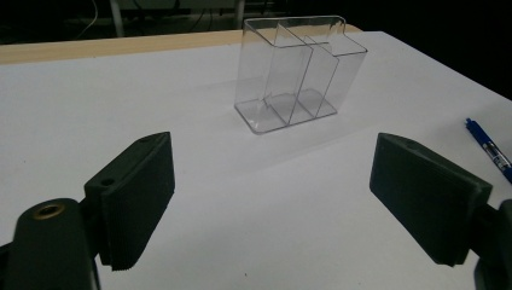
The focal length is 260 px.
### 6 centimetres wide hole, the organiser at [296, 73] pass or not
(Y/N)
N

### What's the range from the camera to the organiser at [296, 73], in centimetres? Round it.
The organiser at [296, 73] sits about 25 centimetres away.

